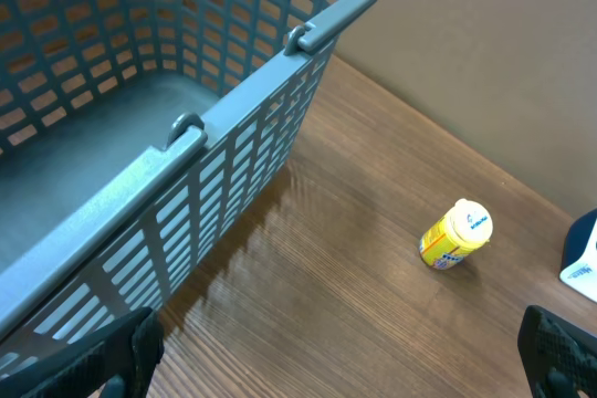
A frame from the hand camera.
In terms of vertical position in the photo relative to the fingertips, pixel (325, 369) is further down.
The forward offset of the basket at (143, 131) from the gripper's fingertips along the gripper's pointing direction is 365 mm.
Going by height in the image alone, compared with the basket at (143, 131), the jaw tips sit lower.
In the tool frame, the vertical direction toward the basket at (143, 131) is down.
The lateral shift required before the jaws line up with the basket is 248 mm to the left.
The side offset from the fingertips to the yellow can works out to 140 mm to the right.
